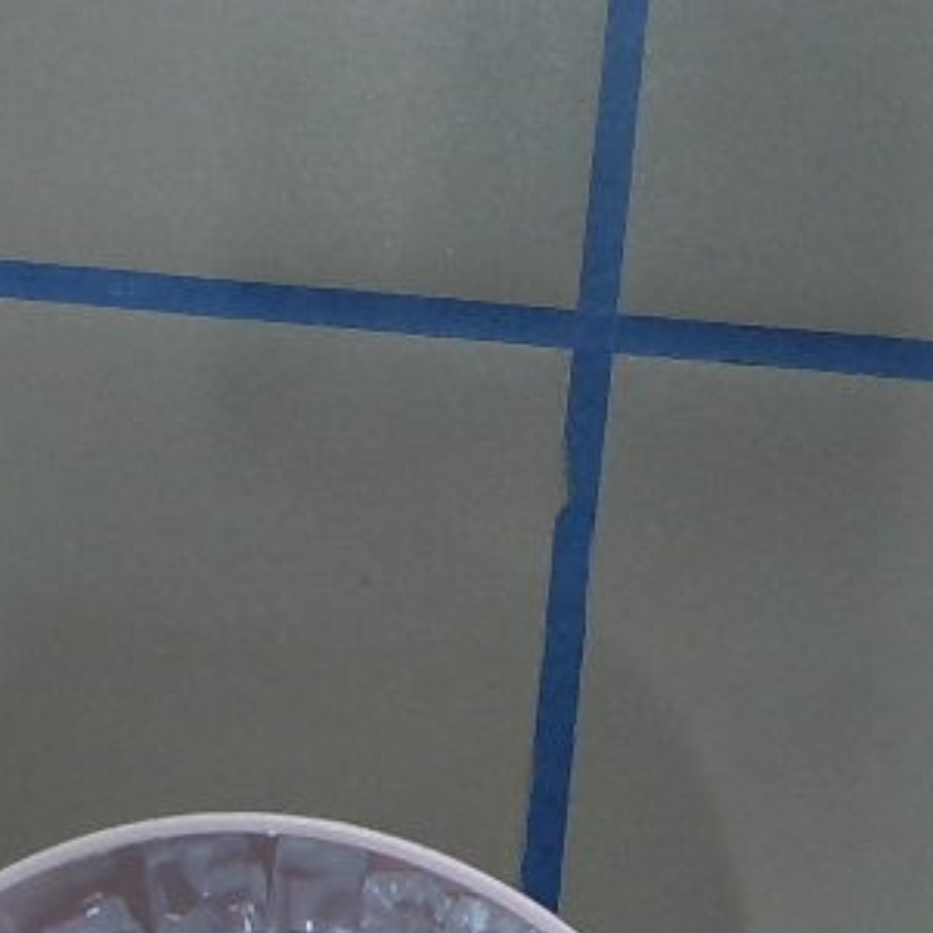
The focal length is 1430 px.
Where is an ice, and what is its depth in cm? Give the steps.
Pixel: (317, 878)
Edges: (275, 883), (361, 891)
Span in the image = sqrt((361 - 275)^2 + (891 - 883)^2) = 86 px
True span ≈ 1.8 cm
Distance from the camera = focal length * true span / span in the image = 1430 * 1.8 / 86 = 29.9 cm
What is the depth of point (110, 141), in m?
0.379
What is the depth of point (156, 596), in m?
0.369
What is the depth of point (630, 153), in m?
0.366
